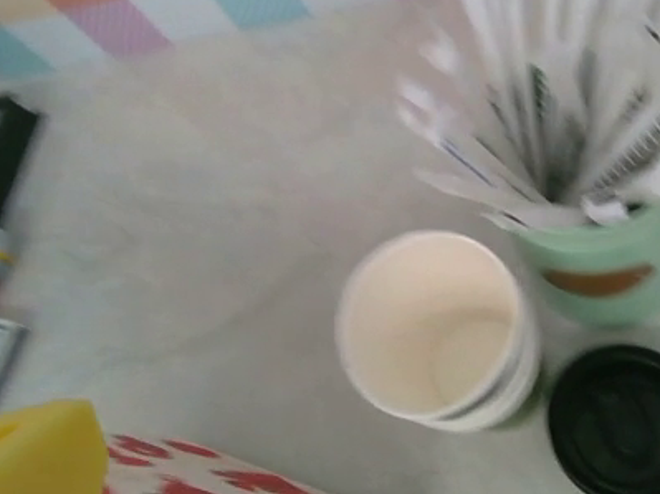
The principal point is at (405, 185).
<question>Vector, fingertips to the separate black lid, camera axes x right, y down, z forward, m.</question>
<answer>(0.128, 0.102, 0.280)</answer>
<question>Estimate the position of the mint cup with respect to the gripper's fingertips: three numbers x, y, z in m, camera axes x right, y down, z forward.</question>
<answer>(0.093, -0.001, 0.223)</answer>
